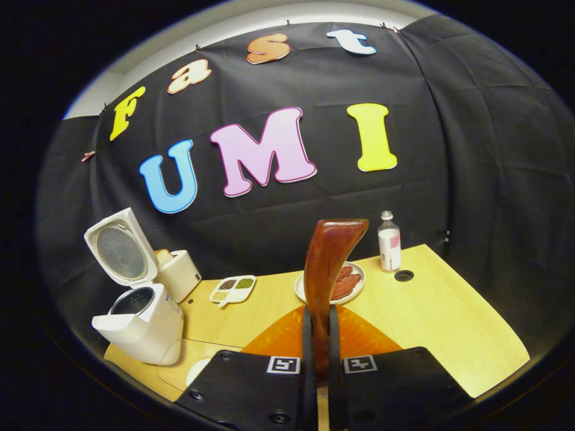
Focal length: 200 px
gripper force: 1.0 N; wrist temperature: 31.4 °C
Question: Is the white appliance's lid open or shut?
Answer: Open

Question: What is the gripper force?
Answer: 1.0 N

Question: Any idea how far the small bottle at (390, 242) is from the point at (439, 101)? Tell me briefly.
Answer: About 0.729 m, straight-line.

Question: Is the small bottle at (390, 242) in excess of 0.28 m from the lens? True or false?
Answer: True

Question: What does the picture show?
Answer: A fisheye view of a gripper holding a reddish-brown handle over a light wooden table with a white appliance, a plate of food, a divided tray and a bottle, in front of a black curtain with colorful letters.

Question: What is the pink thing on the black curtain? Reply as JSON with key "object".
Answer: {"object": "letter M"}

